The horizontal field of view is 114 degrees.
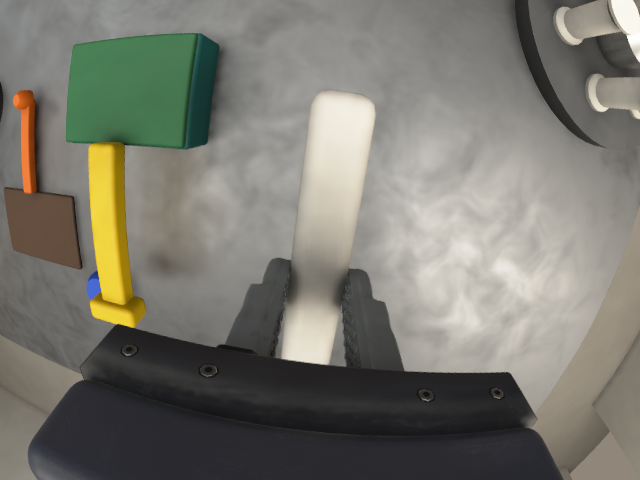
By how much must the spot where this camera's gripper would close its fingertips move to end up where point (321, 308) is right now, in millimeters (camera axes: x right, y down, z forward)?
(2, 12, -9)

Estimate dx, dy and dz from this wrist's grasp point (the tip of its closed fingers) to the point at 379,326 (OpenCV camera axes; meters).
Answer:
(0.023, 0.011, -0.049)

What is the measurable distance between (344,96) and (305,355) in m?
0.129

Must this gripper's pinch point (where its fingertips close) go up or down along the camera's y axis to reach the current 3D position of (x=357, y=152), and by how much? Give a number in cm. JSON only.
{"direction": "up", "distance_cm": 5.7}

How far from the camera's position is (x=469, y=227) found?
0.315 metres

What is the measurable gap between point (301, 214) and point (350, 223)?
2.2cm

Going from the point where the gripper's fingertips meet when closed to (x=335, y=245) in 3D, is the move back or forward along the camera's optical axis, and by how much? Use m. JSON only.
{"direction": "back", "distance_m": 0.021}

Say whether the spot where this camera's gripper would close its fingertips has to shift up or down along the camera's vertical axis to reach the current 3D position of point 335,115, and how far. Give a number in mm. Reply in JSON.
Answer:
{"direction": "up", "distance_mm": 70}

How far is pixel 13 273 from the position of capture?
356 mm

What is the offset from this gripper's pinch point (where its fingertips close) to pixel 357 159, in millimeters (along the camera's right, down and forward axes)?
(17, -54, -34)

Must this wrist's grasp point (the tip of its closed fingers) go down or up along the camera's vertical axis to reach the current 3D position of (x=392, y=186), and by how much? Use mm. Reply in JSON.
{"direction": "up", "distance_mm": 72}

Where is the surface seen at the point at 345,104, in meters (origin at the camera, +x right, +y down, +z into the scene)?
(0.010, -0.054, 0.121)

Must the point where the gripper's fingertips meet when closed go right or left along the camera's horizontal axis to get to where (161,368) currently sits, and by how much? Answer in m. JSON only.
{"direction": "left", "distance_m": 0.034}

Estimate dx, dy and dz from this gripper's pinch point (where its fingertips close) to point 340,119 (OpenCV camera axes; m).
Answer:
(0.010, -0.069, -0.040)

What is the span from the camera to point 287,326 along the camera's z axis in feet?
0.530

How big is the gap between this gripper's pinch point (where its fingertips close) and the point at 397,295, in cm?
20.7

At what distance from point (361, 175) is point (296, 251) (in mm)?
45

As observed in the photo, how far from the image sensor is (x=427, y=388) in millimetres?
69

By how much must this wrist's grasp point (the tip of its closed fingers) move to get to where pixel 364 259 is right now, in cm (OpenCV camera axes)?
(4.8, -0.1, 16.8)

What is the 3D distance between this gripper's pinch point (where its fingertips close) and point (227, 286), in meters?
0.212
